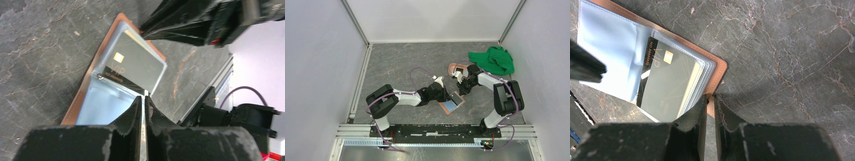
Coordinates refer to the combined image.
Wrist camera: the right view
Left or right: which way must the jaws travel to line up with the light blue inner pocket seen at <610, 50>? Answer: left
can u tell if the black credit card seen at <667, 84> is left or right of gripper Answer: left
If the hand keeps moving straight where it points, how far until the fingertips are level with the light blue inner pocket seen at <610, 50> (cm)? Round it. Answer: approximately 4 cm
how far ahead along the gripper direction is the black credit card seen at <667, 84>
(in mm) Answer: approximately 7 mm
